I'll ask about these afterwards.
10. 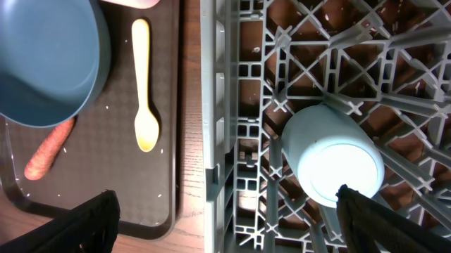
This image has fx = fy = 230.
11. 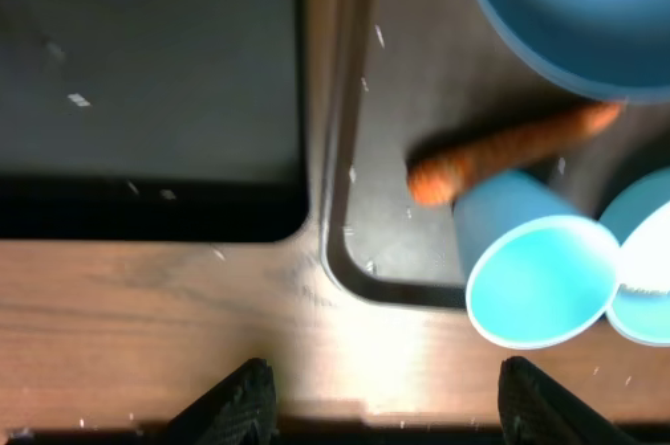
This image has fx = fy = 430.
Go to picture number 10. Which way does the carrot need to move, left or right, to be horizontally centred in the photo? Right.
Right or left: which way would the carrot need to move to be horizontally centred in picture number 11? Left.
